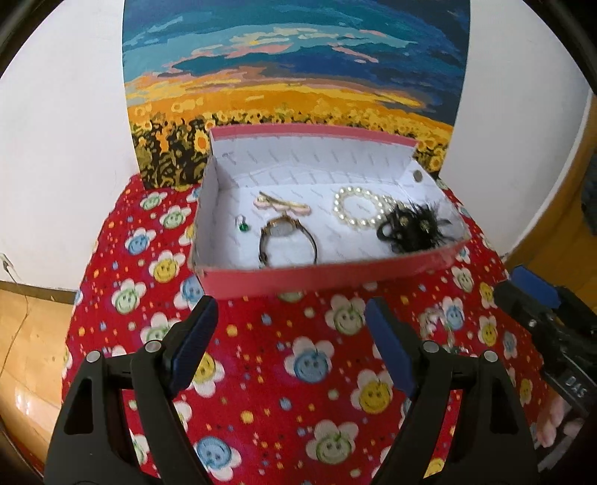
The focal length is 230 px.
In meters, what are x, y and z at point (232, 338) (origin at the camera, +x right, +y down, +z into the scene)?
(-0.048, 0.082, 0.172)

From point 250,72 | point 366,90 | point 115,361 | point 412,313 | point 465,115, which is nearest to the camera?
point 115,361

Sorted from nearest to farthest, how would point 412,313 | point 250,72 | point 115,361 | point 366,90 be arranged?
point 115,361 < point 412,313 < point 250,72 < point 366,90

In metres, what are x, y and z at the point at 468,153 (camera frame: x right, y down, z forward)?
(0.400, -0.193, 0.378)

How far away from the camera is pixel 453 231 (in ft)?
0.735

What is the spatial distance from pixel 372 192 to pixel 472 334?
0.746 ft

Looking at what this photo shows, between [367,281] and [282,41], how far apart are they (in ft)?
0.936

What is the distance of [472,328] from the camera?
180 millimetres

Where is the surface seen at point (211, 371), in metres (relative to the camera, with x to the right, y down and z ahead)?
(-0.063, 0.104, 0.152)

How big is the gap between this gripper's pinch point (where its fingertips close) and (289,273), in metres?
0.041

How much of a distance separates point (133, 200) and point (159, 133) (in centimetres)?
10.7

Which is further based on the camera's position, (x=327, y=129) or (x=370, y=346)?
(x=327, y=129)

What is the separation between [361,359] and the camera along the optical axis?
166 millimetres

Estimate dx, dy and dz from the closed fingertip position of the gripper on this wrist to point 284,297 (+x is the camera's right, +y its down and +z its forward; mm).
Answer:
(-6, 18, 70)

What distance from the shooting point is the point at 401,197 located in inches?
12.38

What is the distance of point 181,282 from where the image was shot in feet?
0.660

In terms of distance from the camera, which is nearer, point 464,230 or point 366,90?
point 464,230

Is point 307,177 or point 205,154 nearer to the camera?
point 205,154

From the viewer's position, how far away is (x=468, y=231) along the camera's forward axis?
0.202 m

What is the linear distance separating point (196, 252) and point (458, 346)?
263 millimetres

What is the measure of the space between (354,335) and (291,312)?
2.29 inches

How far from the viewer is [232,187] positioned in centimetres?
29.9

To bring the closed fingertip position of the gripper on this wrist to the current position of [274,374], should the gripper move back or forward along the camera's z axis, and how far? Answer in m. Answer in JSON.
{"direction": "forward", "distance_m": 0.025}

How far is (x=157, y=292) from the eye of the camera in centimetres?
19.1

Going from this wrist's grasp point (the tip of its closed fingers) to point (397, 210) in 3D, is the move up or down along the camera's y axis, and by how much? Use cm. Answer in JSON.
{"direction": "up", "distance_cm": 6.6}

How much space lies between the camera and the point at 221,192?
29.2cm

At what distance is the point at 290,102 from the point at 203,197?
16.0 centimetres
